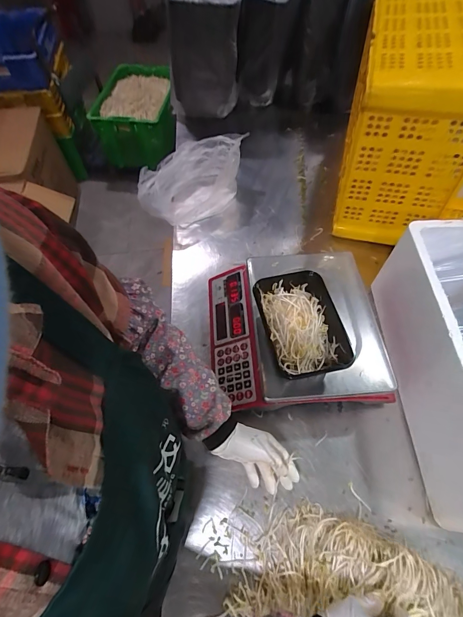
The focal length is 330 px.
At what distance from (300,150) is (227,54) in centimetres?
32.7

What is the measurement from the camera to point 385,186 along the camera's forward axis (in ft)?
2.32

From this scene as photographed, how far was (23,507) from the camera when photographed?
22.7 cm

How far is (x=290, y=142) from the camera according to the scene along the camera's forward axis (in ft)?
3.47

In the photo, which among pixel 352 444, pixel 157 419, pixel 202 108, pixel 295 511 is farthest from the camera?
pixel 202 108

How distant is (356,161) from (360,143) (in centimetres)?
4.2

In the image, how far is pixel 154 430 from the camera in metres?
0.34

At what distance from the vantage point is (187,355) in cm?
48.4

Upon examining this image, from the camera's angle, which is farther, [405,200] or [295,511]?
[405,200]

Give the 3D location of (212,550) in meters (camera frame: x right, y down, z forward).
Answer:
(-0.030, 0.376, 0.511)

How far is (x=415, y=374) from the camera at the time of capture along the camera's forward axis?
0.57 metres

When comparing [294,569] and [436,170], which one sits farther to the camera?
[436,170]

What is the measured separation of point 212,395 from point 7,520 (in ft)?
0.94

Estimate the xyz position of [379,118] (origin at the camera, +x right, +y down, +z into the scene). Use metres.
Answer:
(0.263, -0.339, 0.586)

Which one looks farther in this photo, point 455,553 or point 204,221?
point 204,221

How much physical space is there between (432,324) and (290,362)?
23.7 centimetres

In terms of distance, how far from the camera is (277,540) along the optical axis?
1.672 ft

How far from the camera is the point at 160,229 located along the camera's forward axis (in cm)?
181.7

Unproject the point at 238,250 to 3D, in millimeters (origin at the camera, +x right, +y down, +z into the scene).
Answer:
(18, -146, 828)

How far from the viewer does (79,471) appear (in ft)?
0.84

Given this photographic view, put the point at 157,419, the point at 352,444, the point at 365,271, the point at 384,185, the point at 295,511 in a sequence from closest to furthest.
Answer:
1. the point at 157,419
2. the point at 295,511
3. the point at 352,444
4. the point at 384,185
5. the point at 365,271

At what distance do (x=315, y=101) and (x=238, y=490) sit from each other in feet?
3.88

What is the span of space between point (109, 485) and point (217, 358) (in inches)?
14.69
